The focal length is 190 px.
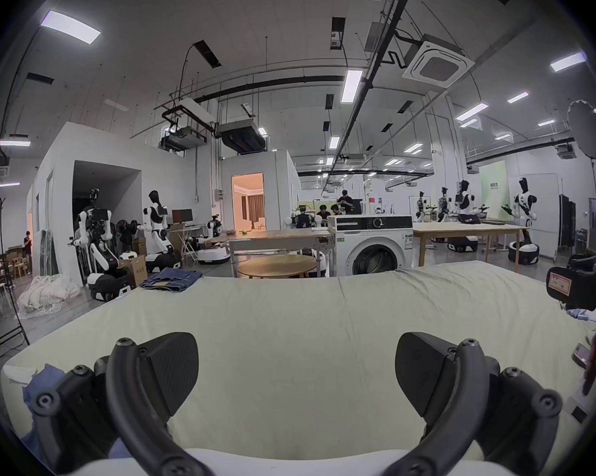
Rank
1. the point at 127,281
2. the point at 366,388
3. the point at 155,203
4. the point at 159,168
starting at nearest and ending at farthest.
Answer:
the point at 366,388 → the point at 127,281 → the point at 155,203 → the point at 159,168

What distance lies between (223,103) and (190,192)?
3411mm

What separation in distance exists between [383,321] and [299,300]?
0.987 ft

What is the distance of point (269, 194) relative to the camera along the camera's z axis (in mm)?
6219

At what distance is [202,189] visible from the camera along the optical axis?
5539mm

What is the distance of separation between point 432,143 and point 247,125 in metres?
6.240

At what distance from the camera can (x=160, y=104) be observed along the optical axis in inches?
138.99

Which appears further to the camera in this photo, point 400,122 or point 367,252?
point 400,122

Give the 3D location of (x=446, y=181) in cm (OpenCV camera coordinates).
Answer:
(489.2, -188.3, 489.2)

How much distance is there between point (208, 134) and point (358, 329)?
269.84 inches

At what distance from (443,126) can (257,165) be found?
6844 mm

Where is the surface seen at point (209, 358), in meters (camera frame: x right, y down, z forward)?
(-0.198, 0.268, 0.339)

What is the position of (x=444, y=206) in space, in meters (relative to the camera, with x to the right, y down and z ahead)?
(4.052, -0.882, 4.214)

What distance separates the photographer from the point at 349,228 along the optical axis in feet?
4.145

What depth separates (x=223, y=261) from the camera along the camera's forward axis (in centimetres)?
371.1

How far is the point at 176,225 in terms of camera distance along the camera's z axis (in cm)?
442.6

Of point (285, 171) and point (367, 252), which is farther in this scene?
point (285, 171)

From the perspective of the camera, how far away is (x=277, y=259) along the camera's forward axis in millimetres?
1925

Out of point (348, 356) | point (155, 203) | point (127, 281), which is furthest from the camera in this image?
point (155, 203)

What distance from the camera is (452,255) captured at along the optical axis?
9.903ft

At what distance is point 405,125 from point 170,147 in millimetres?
8378

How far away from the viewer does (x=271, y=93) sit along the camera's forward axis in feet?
17.255

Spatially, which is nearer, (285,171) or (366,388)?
(366,388)
